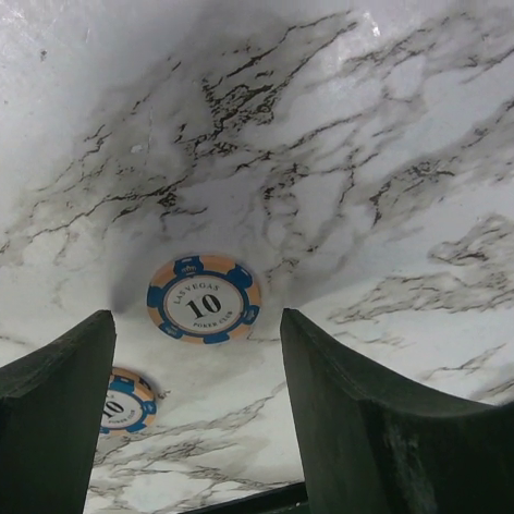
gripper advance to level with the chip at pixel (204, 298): 0.008 metres
